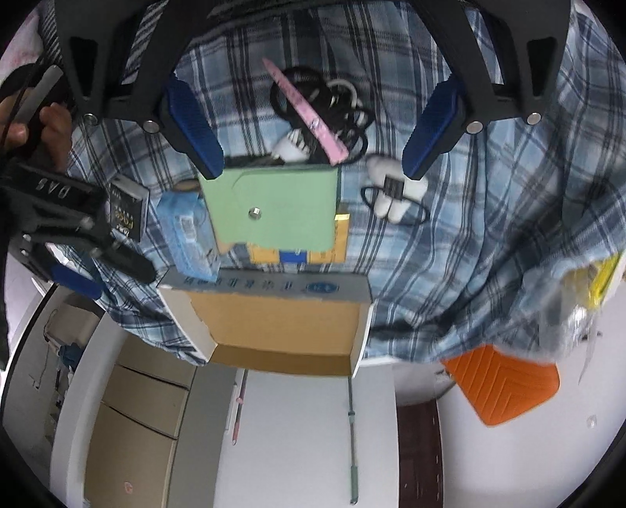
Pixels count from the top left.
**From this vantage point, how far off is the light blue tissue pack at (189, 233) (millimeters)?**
Approximately 173mm

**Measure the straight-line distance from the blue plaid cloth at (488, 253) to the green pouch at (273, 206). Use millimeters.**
Approximately 199mm

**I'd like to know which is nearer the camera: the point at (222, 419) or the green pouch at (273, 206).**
The green pouch at (273, 206)

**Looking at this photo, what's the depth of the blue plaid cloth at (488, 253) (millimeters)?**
Approximately 185mm

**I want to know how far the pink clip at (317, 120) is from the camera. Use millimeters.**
Approximately 129mm

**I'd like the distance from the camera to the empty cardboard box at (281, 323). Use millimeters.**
Approximately 311mm

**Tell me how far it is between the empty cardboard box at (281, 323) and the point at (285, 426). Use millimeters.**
Approximately 1147mm

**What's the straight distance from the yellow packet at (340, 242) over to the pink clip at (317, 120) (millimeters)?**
Approximately 101mm

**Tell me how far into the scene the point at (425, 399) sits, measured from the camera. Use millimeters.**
Approximately 2948mm

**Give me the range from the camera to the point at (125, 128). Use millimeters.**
Approximately 155mm

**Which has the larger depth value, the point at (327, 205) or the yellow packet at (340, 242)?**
The yellow packet at (340, 242)

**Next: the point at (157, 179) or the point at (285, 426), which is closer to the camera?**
The point at (157, 179)

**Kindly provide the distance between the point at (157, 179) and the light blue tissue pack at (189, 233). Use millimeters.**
Approximately 76mm

